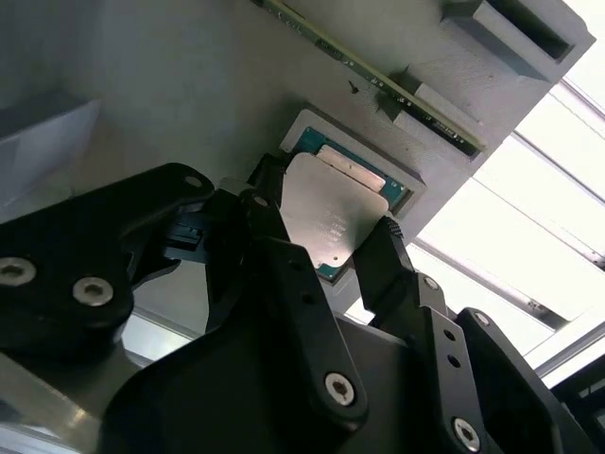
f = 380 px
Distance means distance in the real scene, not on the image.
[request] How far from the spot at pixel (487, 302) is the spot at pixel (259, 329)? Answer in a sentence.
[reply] The direct distance between the spot at pixel (259, 329) and the spot at pixel (487, 302) works out to 16.1 centimeters.
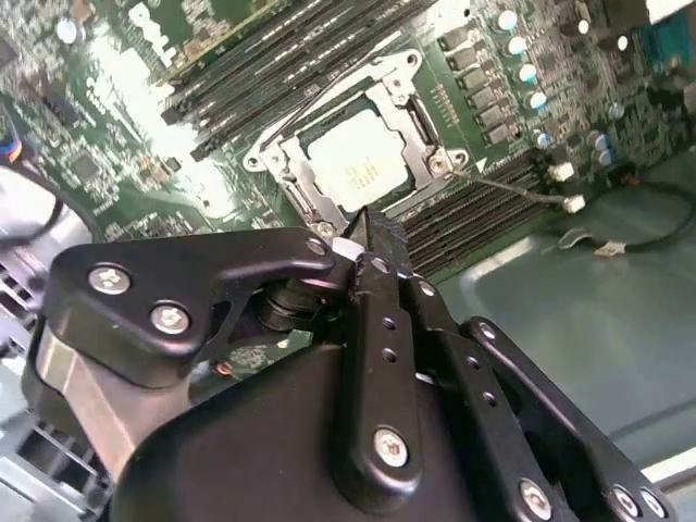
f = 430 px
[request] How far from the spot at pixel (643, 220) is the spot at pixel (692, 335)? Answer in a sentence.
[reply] The direct distance between the spot at pixel (692, 335) and the spot at pixel (643, 220) works out to 7.8 centimeters.
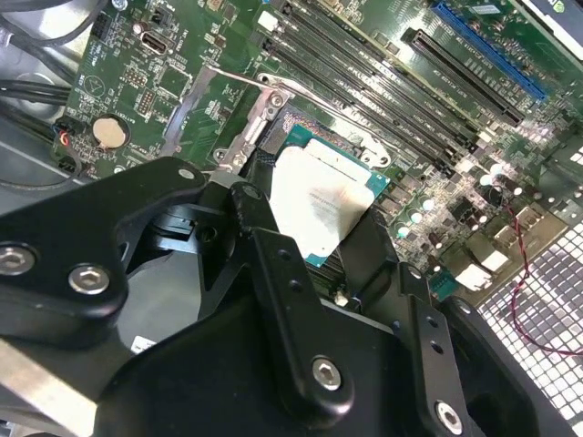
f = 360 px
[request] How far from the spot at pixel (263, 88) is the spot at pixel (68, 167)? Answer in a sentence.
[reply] The direct distance between the spot at pixel (68, 167) and the spot at pixel (263, 88) works out to 14.0 centimeters.
